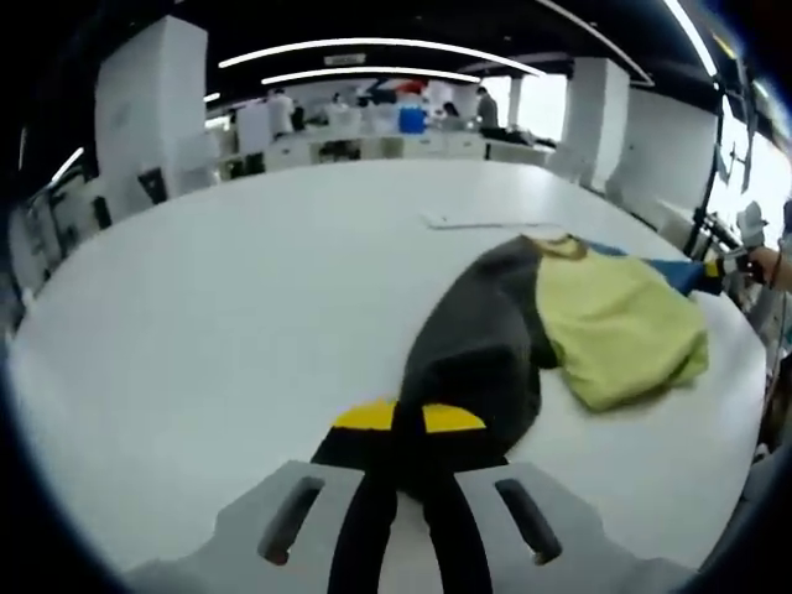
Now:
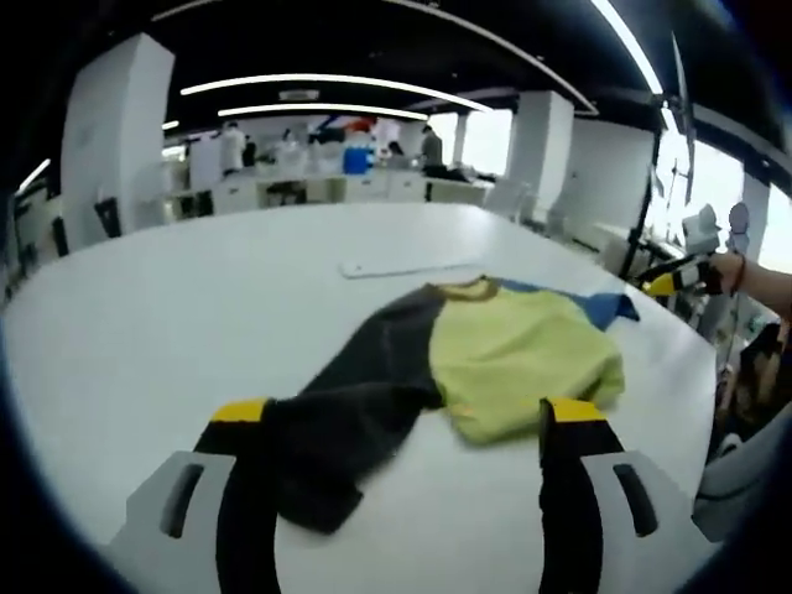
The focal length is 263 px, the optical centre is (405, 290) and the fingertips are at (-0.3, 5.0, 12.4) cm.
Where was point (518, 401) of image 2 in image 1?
[631, 368]
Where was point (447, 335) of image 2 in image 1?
[551, 292]
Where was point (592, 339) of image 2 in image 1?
[684, 310]
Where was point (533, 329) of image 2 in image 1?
[630, 293]
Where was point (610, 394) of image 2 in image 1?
[694, 372]
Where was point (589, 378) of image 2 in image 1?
[684, 351]
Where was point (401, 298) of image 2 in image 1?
[497, 250]
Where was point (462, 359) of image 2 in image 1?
[570, 318]
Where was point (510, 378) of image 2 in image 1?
[620, 341]
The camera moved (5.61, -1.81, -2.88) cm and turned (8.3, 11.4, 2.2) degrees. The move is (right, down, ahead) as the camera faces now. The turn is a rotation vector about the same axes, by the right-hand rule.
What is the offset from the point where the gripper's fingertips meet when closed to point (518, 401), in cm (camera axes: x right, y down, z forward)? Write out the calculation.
In image 1: (631, 368)
Lens distortion: too large to triangulate
Depth by eye ≈ 20.6 cm
Right of the camera ≈ 10.2 cm
Down from the camera ≈ 10.0 cm
Offset = (right, down, depth) - fingertips = (10.2, 10.0, 20.6) - (-0.3, 5.0, 12.4) = (10.5, 5.0, 8.2) cm
Is that point where the fingertips would close? no
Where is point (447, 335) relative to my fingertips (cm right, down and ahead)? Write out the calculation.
In image 1: (551, 292)
Lens distortion: too large to triangulate
Depth by eye ≈ 30.6 cm
Right of the camera = (x - centre x) · depth / focal length = (447 - 405) · 30.6 / 263 = 4.9 cm
Down from the camera = (y - centre y) · depth / focal length = (335 - 290) · 30.6 / 263 = 5.2 cm
Offset = (right, down, depth) - fingertips = (4.9, 5.2, 30.6) - (-0.3, 5.0, 12.4) = (5.2, 0.2, 18.2) cm
Is that point where the fingertips would close? no
